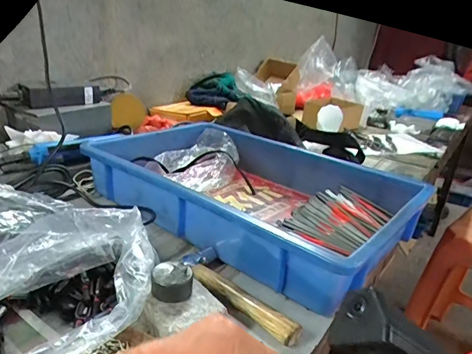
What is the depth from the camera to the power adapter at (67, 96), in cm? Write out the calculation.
Opposite edges: (23, 99), (101, 95)
True size across the line of sight ≈ 13.8 cm
Size in the image = √((101 - 23)² + (99 - 95)²) = 78 px
Focal length ≈ 390 px
Depth = focal length · true size / size in the image = 390 · 13.8 / 78 = 69.0 cm
